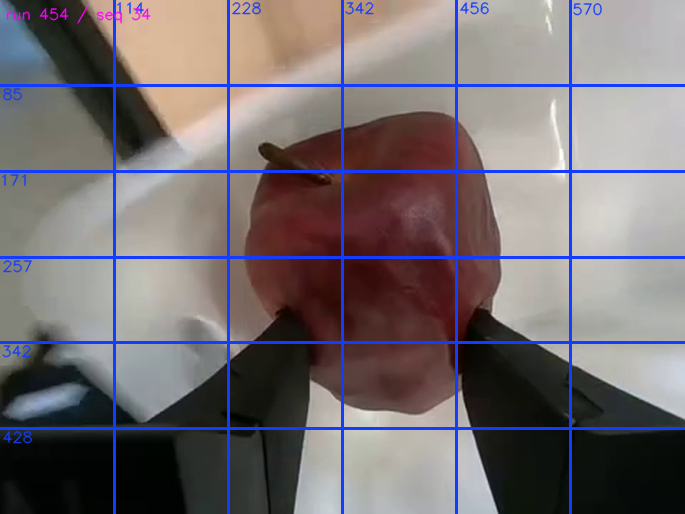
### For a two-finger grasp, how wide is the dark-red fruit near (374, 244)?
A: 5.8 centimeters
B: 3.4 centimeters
A: 5.8 centimeters

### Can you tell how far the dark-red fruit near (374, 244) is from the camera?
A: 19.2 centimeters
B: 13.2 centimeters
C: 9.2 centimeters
C: 9.2 centimeters

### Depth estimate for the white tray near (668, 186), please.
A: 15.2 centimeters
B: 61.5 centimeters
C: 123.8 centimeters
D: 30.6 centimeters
A: 15.2 centimeters

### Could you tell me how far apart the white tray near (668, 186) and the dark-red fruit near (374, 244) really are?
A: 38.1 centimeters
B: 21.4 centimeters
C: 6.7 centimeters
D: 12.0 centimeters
D: 12.0 centimeters

